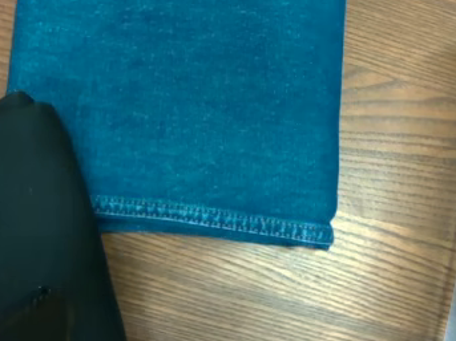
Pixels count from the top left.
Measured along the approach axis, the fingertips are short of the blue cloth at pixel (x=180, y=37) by 0.22 metres.
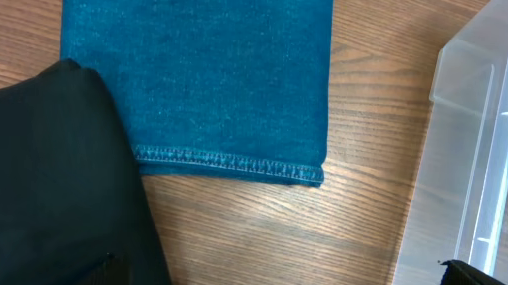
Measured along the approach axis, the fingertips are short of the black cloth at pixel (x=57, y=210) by 0.11 metres.
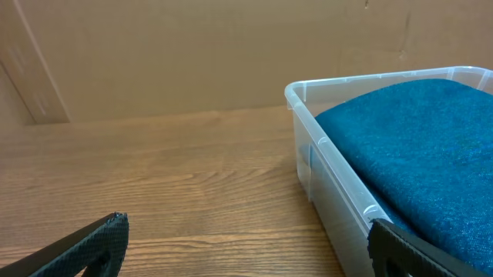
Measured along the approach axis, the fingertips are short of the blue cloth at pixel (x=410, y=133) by 0.14 metres.
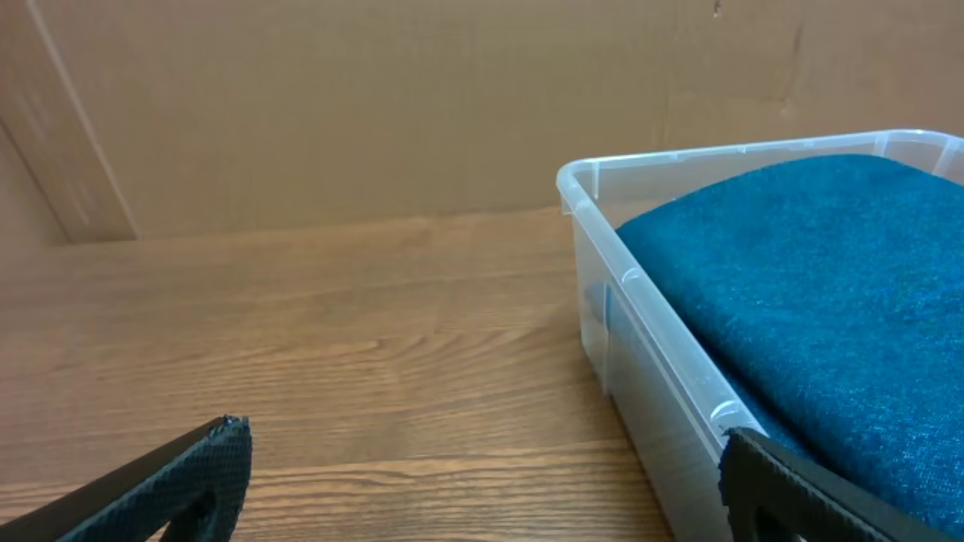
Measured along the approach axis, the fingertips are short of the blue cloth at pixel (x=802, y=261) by 0.14 metres.
